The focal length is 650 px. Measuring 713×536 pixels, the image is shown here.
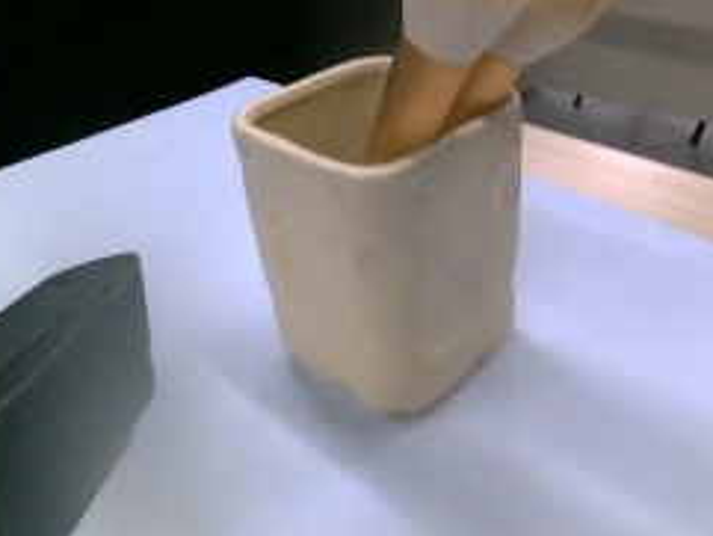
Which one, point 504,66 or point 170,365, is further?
point 170,365

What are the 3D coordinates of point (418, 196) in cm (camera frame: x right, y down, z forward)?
(1.8, -2.1, 18.8)

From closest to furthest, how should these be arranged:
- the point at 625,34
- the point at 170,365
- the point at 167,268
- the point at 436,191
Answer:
the point at 436,191 → the point at 170,365 → the point at 167,268 → the point at 625,34

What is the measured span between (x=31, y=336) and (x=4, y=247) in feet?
1.163

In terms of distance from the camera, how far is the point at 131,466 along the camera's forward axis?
0.244m

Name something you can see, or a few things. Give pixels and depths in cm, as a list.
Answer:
- cream square cup (386, 253): 19.5 cm

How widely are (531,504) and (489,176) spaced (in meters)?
0.109

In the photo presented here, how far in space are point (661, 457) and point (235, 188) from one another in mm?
288

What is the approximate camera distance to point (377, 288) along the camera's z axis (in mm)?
202

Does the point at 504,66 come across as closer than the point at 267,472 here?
Yes

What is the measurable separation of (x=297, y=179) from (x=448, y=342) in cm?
8.1

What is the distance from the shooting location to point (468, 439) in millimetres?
235

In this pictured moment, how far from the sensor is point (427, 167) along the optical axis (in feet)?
0.609

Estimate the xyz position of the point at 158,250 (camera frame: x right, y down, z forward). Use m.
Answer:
(-0.109, -0.010, 0.362)

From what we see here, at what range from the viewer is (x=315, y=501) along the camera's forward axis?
223 mm

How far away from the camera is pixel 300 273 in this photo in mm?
228

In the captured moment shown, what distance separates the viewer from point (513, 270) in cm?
24.6

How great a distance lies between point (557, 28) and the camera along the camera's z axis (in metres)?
0.181
